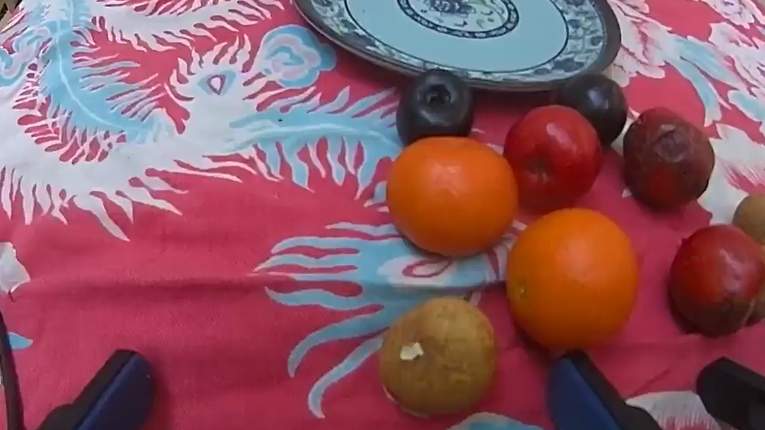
To crop the red fruit at pixel column 719, row 272 out of this picture while leaving the orange at pixel column 453, row 198 in, which edge, right or left, should the crop come from?
[A] right [B] left
Answer: [A]
If the gripper ignored the item closer to the image's top edge, which of the red fruit at pixel column 719, row 272 or the orange at pixel column 453, row 198 would it pick?
[A] the red fruit [B] the orange
Answer: [A]
Along the image's horizontal, which way should someone push the orange at pixel column 453, row 198 to move it toward the red fruit at pixel column 719, row 272, left or right?
[A] right [B] left
Answer: [A]
Which of the orange at pixel column 453, row 198 or the red fruit at pixel column 719, row 272 would a wiper moving downward from the image's top border reach sooner?
[A] the orange [B] the red fruit
Answer: [A]
